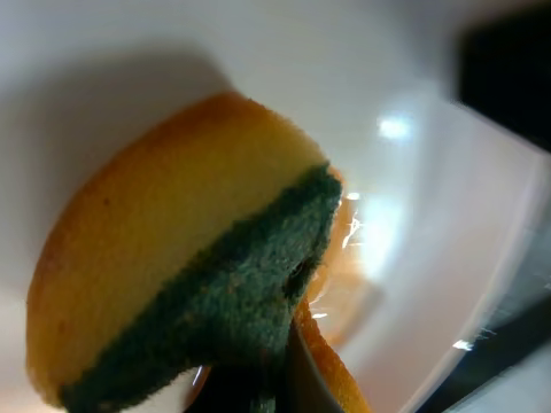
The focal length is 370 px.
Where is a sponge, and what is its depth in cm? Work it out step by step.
Position in the image: (186, 246)
Endpoints: (61, 217), (295, 307)
Span in the image = sqrt((295 - 61)^2 + (307 - 217)^2) = 251 px
Actual span: about 5.0 cm
Distance from the camera = focal length * actual span / span in the image = 370 * 5.0 / 251 = 7.4 cm
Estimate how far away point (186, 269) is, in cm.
6.6
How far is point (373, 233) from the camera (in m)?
0.109
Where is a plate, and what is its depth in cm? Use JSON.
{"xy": [40, 79], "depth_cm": 6.1}
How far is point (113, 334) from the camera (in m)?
0.066
